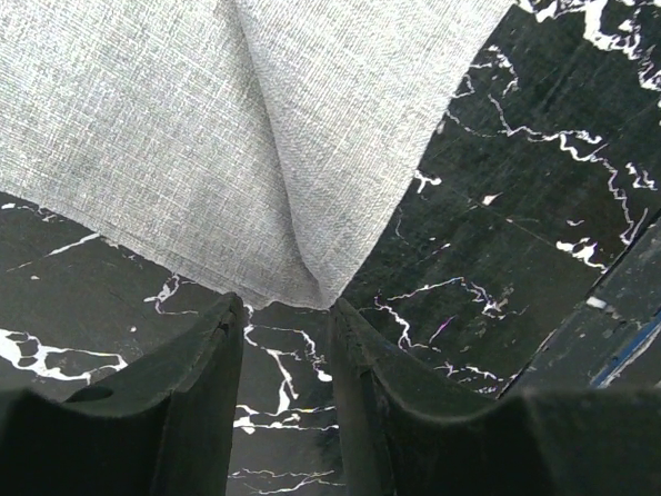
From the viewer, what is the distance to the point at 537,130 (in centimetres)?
19.5

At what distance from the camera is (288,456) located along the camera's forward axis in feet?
0.812

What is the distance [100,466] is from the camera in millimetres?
46

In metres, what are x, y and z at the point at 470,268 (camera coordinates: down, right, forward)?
(0.009, 0.062, 0.222)

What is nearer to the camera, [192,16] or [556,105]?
[192,16]

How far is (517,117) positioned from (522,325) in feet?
0.383

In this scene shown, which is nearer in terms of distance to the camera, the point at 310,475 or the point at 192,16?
the point at 192,16

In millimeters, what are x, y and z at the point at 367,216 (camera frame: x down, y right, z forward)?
(-10, 11, 148)

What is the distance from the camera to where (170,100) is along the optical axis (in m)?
0.137

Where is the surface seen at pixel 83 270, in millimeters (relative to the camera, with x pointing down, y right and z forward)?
(8, -85, 158)

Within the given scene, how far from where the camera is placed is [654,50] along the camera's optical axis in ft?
0.638

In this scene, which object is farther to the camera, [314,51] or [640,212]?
[640,212]

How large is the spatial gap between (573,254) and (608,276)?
0.115 feet

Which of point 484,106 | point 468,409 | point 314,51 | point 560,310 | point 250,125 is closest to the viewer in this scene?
point 468,409

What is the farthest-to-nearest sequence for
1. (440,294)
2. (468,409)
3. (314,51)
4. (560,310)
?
(560,310)
(440,294)
(314,51)
(468,409)

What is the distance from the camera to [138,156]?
143 mm

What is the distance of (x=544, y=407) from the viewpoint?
1.34 inches

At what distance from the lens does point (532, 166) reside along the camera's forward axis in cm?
20.3

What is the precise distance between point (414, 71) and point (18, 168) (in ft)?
0.387

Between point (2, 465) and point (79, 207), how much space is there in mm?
130

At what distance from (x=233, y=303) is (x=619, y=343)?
0.858ft

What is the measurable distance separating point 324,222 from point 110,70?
0.244 ft

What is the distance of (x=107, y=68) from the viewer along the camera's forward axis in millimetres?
127
